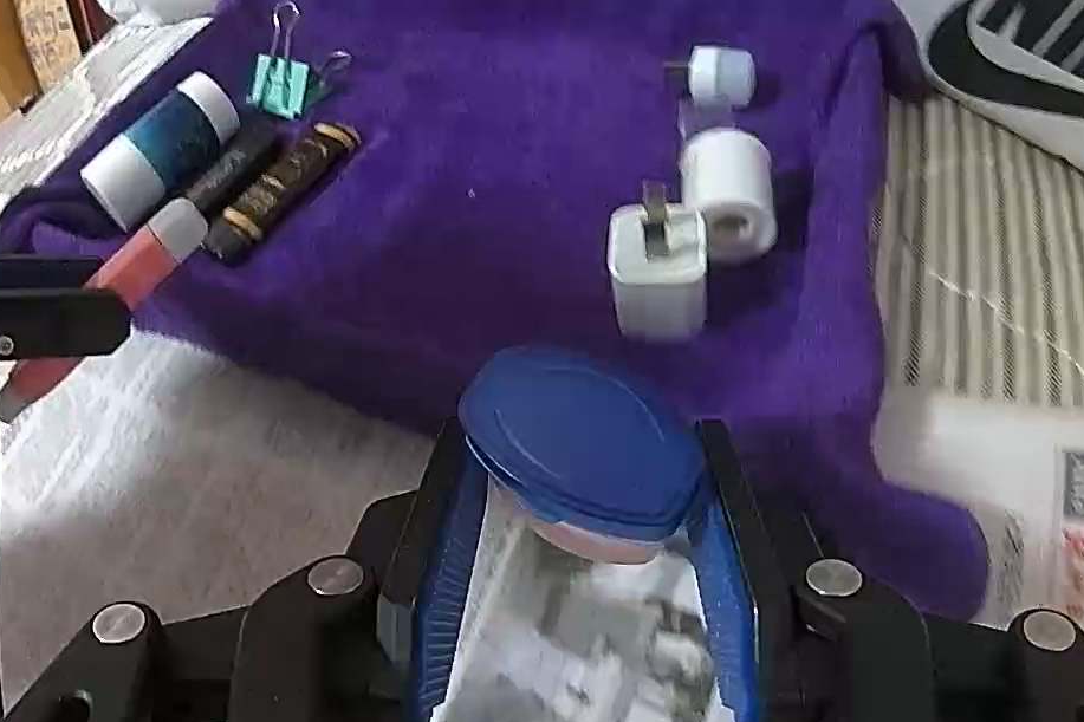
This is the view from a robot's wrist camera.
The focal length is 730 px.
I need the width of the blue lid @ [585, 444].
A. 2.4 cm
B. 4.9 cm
A
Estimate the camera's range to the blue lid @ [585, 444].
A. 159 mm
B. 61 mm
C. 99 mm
C
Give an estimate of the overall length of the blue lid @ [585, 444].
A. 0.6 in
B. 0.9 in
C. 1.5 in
C
